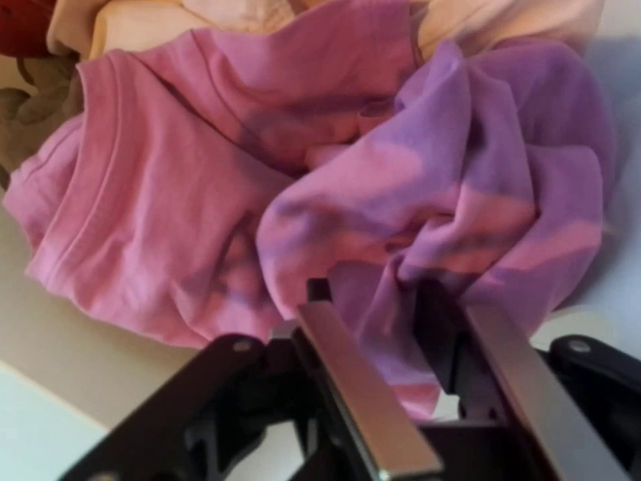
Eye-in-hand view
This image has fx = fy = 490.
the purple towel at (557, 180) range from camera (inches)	5.5
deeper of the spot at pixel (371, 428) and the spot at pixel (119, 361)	spot at pixel (119, 361)
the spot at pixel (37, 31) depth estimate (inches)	8.5
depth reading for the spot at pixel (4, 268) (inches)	9.1
